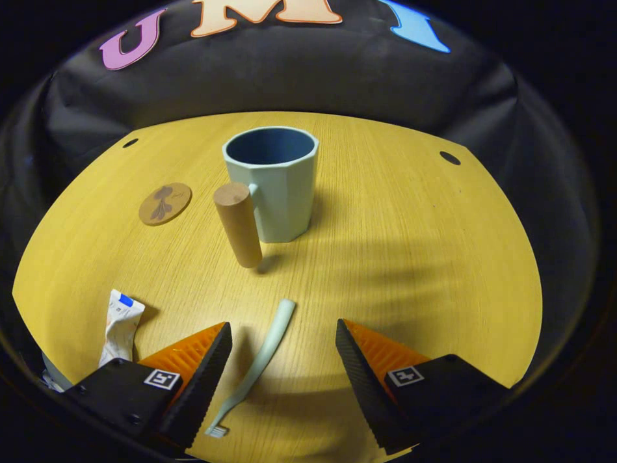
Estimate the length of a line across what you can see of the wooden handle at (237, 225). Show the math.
Actual size: about 2.0 cm
Edge pixels: (224, 231), (254, 220)
Size in pixels = sqrt((254 - 224)^2 + (231 - 220)^2) = 32 px
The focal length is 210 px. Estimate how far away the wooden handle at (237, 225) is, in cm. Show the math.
Depth = focal length * actual size / size in pixels = 210 * 2.0 / 32 = 13.1 cm
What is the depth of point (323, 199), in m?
0.24
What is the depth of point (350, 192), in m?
0.25
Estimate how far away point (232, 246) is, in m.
0.15
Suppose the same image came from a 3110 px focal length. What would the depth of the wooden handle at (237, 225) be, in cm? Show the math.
Depth = focal length * actual size / size in pixels = 3110 * 2.0 / 32 = 194.4 cm
